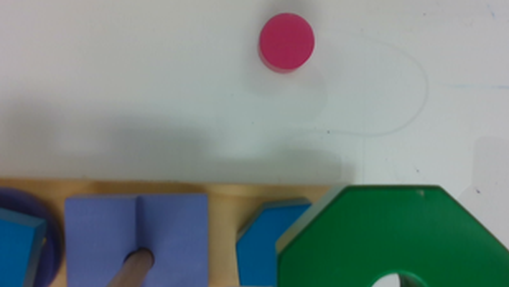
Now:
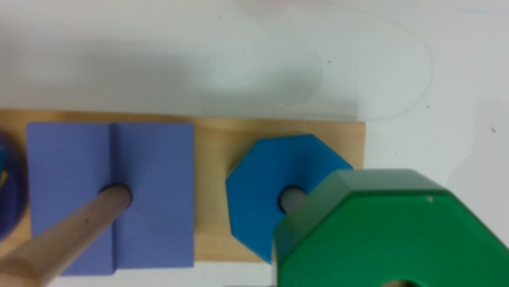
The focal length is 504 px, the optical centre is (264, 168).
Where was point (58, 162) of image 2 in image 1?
[91, 232]
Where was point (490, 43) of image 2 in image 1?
[472, 114]
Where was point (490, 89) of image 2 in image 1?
[473, 155]
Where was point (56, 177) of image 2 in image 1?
[90, 245]
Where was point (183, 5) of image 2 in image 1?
[198, 85]
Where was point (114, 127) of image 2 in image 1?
[140, 200]
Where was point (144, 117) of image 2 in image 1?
[164, 184]
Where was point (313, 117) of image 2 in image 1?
[314, 181]
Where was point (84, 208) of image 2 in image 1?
[117, 283]
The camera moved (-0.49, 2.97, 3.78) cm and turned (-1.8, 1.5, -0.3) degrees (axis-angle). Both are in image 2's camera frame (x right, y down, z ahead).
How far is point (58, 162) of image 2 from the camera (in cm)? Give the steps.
In image 1: (91, 232)
Lens distortion: small
Corrected for the turn = (91, 232) rotated by (1.8, -1.5, 0.3) degrees = (76, 216)
Parallax in y = 216 - 162 = 54 px
Pixels from centre = 216 - 168 = 48 px
Depth = (focal length × move down - pixels from centre × move ahead) / parallax = (504 × 2.97 - 48 × 3.78) / 54 = (1496.88 - 181.44) / 54 = 1315.44 / 54 = 24.4 cm
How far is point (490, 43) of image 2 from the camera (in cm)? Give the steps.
In image 1: (472, 114)
Lens distortion: small
Corrected for the turn = (472, 114) rotated by (1.8, -1.5, 0.3) degrees = (458, 100)
Parallax in y = 100 - 43 = 57 px
Pixels from centre = 100 - 168 = -68 px
Depth = (focal length × move down - pixels from centre × move ahead) / parallax = (504 × 2.97 - (-68) × 3.78) / 57 = (1496.88 - (-257.04)) / 57 = 1753.92 / 57 = 30.8 cm
